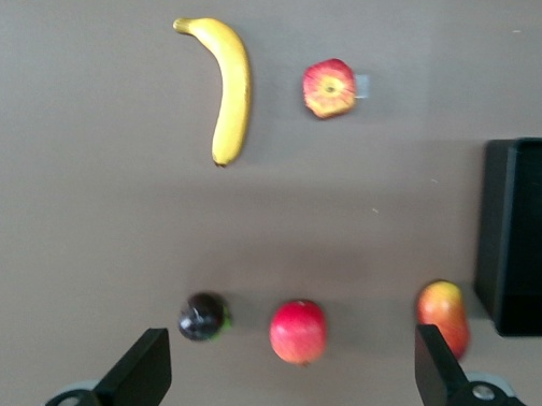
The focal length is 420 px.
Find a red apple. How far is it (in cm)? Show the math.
Pixel: (298, 334)
Edges: (297, 300), (297, 363)
Size in pixels = 363 - 300 = 63 px
Real size ~ 8.0 cm
Depth = focal length * real size / size in pixels = 420 * 8.0 / 63 = 53.3 cm
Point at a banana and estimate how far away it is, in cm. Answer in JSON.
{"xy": [216, 34], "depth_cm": 51.0}
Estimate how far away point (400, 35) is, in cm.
53.7
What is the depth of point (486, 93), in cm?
55.0
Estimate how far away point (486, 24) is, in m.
0.54
